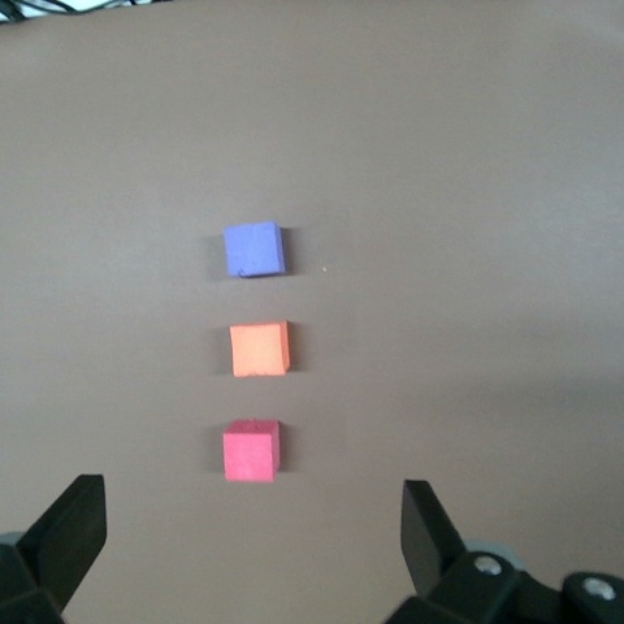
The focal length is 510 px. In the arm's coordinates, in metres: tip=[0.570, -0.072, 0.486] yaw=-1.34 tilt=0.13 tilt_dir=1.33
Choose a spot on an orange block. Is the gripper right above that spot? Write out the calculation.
Orange block: pixel (260, 345)
Going straight down, the gripper lands at: (323, 354)
Offset right in the picture ~ -0.071 m
Offset up in the picture ~ 0.018 m
Picture right, in the arm's axes = (cos(yaw), sin(yaw)) = (cos(-1.34), sin(-1.34)) = (0.229, -0.973)
Picture up, in the arm's axes = (-sin(yaw), cos(yaw)) = (0.973, 0.229)
Move = offset right * picture right + offset up * picture up = -0.071 * (0.229, -0.973) + 0.018 * (0.973, 0.229) = (0.001, 0.073) m
Goal = tip + move = (0.570, -0.072) + (0.001, 0.073) = (0.571, 0.001) m
Length of the move = sqrt(0.001**2 + 0.073**2) = 0.073 m
Lined up (within 0.02 m)? 0.073 >= 0.02, so no
